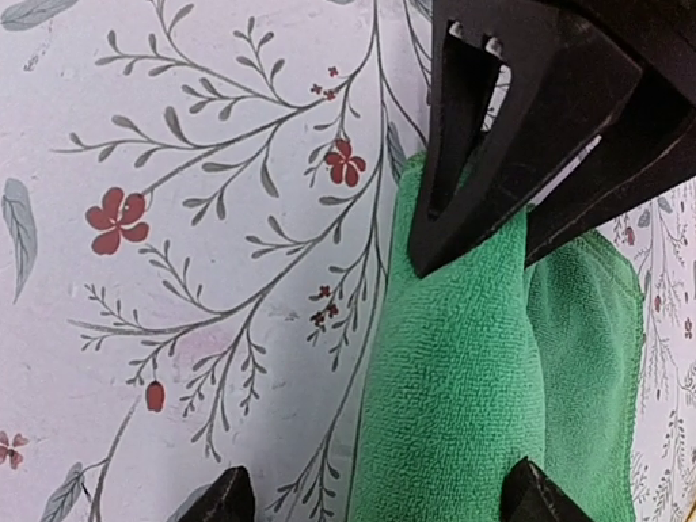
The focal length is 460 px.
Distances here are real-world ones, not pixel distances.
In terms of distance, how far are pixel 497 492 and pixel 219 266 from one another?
3.66 inches

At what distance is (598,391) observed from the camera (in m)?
0.176

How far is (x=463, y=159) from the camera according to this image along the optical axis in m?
0.121

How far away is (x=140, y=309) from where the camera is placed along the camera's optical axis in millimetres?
115

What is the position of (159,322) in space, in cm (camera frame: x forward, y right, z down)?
(11.7, -5.1, 1.7)

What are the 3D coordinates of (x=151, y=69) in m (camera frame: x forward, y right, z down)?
(0.122, -0.059, -0.057)

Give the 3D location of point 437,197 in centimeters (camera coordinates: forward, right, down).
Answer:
(12.1, 2.4, -1.7)

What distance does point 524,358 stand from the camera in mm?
104

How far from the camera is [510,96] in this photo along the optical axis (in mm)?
85

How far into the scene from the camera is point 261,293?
0.132m

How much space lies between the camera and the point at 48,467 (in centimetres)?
9.7

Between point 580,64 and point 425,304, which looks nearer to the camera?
point 580,64

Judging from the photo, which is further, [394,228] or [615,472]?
[615,472]

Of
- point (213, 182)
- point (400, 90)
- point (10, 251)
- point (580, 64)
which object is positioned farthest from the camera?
point (400, 90)

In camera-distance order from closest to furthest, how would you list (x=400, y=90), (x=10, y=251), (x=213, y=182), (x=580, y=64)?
(x=580, y=64) < (x=10, y=251) < (x=213, y=182) < (x=400, y=90)

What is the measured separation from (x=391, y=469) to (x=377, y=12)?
16.0 cm

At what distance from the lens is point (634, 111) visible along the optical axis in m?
0.085

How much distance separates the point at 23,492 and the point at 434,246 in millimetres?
129

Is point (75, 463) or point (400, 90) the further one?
point (400, 90)

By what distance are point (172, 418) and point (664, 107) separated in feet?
0.468

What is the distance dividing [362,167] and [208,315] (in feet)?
0.230

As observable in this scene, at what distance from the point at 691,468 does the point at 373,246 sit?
1.077 ft

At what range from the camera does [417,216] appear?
12.6 cm
